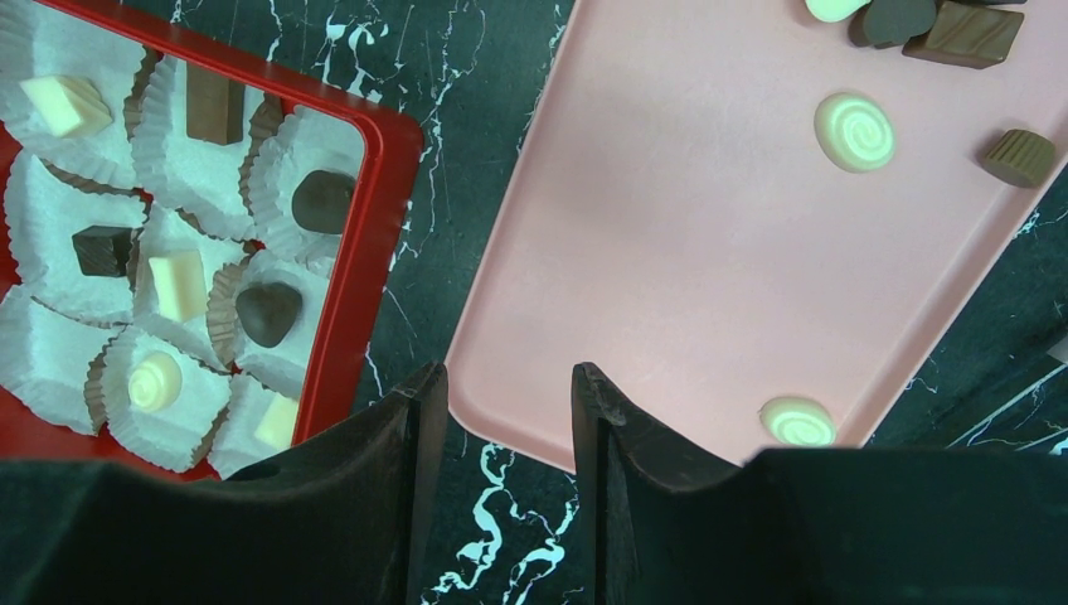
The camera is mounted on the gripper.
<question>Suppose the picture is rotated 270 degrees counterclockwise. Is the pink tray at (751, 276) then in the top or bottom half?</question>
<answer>bottom</answer>
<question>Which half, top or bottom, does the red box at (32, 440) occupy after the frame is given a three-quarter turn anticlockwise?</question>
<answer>top</answer>
